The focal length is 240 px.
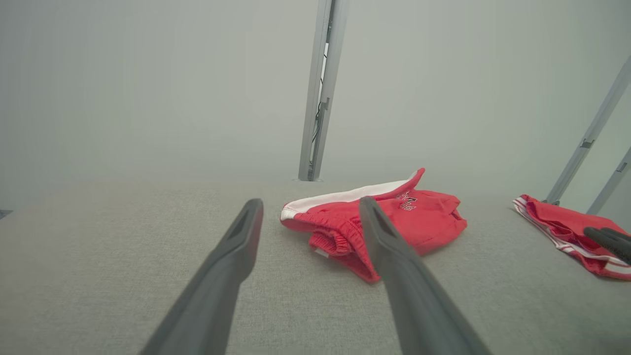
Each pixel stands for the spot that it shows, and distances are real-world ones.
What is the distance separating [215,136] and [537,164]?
1.134 meters

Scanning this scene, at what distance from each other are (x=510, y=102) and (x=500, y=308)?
30.63 inches

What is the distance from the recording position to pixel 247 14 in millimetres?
568

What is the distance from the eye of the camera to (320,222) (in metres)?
0.264

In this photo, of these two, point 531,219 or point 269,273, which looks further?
point 531,219

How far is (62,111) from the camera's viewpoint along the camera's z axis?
599mm

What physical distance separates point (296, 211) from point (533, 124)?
0.954 m

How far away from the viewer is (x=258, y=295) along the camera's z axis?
0.230 m

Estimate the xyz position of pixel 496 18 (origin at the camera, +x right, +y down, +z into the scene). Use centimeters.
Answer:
(50.1, -47.0, 63.8)

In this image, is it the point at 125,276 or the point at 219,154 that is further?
the point at 219,154

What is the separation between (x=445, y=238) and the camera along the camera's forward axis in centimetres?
31.1

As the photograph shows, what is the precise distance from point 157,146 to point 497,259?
81.1cm

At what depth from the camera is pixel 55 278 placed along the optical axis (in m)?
0.218

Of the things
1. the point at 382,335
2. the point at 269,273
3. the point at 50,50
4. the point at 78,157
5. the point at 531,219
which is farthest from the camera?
the point at 78,157

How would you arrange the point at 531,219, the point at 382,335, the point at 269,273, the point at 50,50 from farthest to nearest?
the point at 50,50 > the point at 531,219 > the point at 269,273 > the point at 382,335

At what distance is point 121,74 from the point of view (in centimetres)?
58.5

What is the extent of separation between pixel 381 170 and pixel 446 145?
0.755 ft

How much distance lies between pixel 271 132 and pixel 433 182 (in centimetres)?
59.0

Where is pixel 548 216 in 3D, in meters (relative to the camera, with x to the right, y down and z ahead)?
(0.440, 0.051, 0.439)

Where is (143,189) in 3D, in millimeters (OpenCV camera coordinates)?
(-270, 1, 378)

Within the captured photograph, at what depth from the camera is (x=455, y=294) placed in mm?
262

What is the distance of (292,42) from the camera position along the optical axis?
610 millimetres
